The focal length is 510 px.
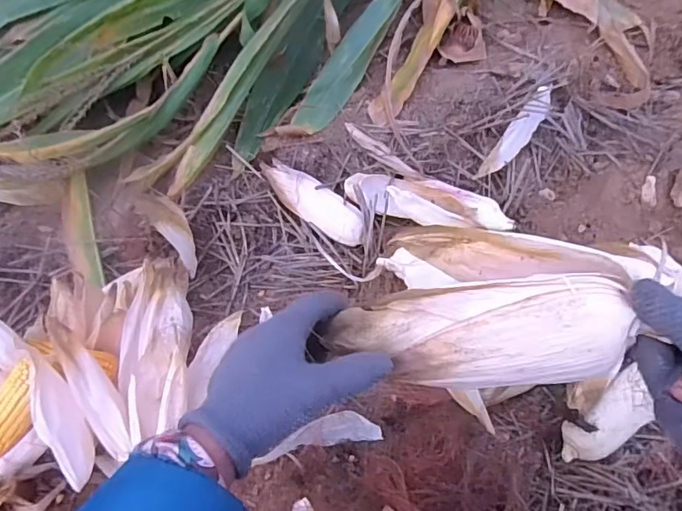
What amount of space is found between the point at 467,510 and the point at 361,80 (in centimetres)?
78.6

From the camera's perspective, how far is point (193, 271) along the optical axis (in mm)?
832

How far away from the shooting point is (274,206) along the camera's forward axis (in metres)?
0.871

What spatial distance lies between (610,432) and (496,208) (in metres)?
0.366

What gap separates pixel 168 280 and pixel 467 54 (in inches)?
28.94

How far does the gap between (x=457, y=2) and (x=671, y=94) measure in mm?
452

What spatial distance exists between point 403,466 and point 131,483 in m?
0.431

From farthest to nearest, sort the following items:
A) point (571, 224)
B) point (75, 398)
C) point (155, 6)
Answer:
point (155, 6) > point (571, 224) > point (75, 398)

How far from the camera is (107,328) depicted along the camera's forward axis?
0.718 metres

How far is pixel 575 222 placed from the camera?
838 millimetres

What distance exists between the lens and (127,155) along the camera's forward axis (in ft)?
3.052

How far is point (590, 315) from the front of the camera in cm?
30.4

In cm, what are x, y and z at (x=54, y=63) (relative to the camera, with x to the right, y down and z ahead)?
(-48.6, -32.6, 87.0)

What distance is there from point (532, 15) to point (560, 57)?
176 mm

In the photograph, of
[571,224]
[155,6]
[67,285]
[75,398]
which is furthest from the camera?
[155,6]

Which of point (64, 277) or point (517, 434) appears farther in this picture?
point (64, 277)

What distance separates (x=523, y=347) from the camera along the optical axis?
319 mm

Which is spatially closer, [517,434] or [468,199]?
[517,434]

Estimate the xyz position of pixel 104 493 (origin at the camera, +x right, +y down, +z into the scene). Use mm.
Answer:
(-122, 124, 259)

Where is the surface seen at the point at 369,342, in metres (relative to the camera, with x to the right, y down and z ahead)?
(0.020, 0.063, 0.363)

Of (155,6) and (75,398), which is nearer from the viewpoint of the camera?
(75,398)

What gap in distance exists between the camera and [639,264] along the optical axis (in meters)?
0.711

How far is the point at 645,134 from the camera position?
90.9 cm
